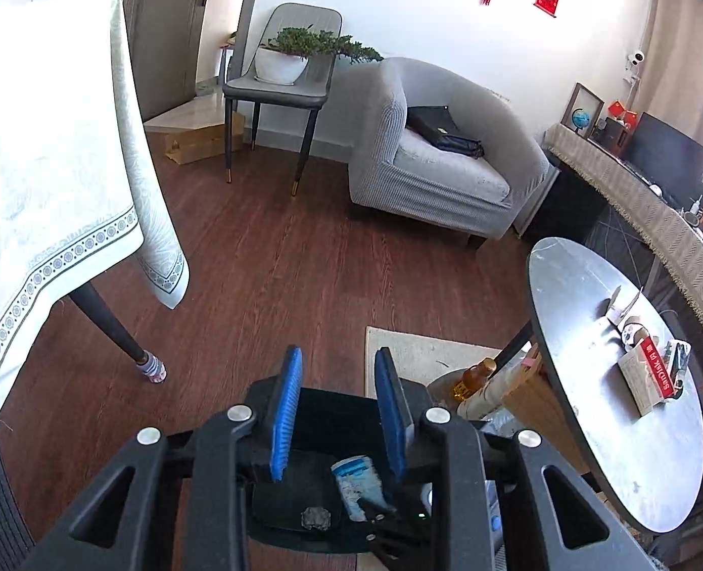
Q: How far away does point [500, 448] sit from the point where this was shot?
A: 0.070m.
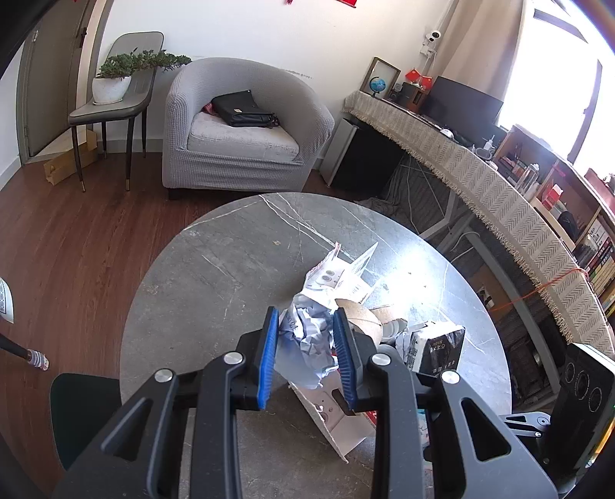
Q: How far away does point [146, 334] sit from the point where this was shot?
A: 0.139m.
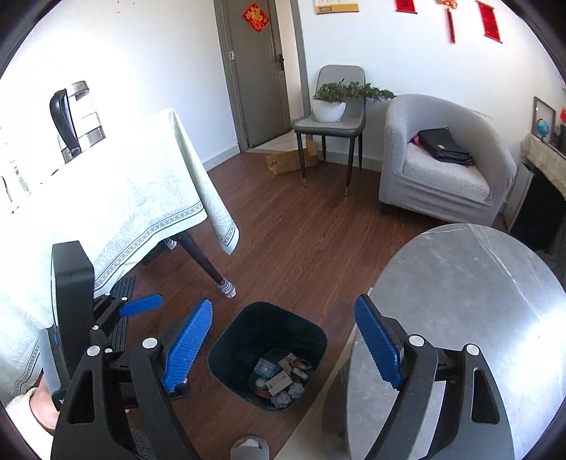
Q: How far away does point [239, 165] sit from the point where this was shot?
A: 1.922m.
